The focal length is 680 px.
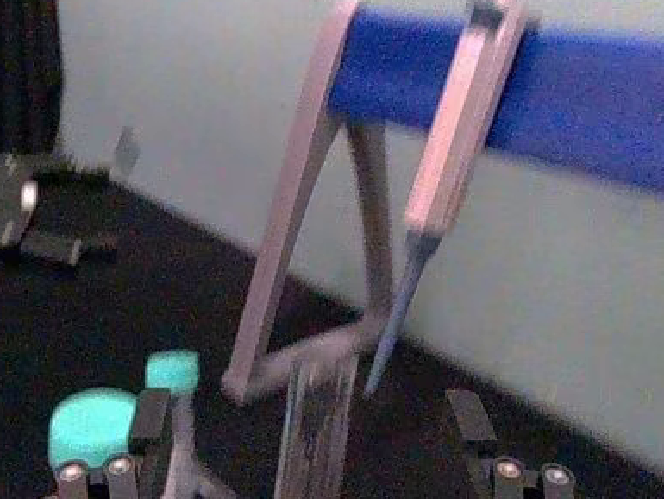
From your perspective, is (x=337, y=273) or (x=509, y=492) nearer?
(x=509, y=492)

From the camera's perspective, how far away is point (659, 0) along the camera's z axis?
40.0 cm

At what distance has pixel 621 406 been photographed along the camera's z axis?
0.474m

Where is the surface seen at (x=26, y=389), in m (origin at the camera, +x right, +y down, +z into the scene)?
(-0.213, 0.098, 0.467)

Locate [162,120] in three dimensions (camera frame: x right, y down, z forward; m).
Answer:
(-0.207, -0.159, 0.811)

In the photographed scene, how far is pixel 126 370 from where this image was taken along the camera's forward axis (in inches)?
19.75

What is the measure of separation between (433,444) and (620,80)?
0.858 feet

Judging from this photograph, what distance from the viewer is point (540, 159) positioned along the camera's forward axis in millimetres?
339

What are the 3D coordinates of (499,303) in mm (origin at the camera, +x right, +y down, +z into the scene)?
(124, 39, 524)

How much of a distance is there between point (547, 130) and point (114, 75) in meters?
0.691

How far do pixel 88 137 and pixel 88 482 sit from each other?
0.915m

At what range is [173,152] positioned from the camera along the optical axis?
810 mm

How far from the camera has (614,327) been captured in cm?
46.5

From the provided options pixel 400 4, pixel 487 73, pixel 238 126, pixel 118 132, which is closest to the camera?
pixel 487 73

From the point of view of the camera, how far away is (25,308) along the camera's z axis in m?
0.571

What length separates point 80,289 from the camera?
2.015ft

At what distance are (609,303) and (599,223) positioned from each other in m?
0.053

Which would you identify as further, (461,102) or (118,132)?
(118,132)

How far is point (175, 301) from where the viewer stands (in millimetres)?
610

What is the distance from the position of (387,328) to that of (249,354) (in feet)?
0.446

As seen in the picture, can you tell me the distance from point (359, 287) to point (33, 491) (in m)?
0.333

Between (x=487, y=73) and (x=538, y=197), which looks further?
(x=538, y=197)

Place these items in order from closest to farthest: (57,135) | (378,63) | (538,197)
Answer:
(378,63) → (538,197) → (57,135)
